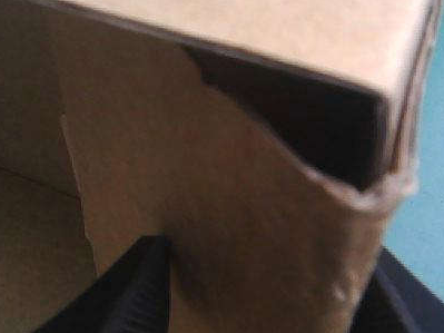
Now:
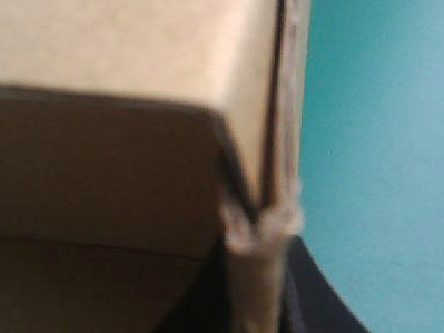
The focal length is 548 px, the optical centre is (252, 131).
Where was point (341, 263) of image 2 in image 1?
hidden
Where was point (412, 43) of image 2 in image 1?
out of view
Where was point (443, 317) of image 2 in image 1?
out of view
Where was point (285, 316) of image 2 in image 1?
on the gripper
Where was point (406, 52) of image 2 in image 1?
out of view
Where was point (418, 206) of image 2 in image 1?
out of view
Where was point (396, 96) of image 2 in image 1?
out of view
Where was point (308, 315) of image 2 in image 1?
on the gripper
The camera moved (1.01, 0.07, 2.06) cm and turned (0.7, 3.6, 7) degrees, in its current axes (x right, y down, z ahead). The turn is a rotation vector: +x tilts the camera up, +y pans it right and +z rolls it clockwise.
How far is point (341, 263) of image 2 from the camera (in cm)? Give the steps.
Same point in image 1: hidden, so can't triangulate
Estimated depth ~ 23.8 cm
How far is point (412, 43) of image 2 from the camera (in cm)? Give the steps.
Same point in image 1: out of view, so can't triangulate
Estimated depth ~ 31.6 cm
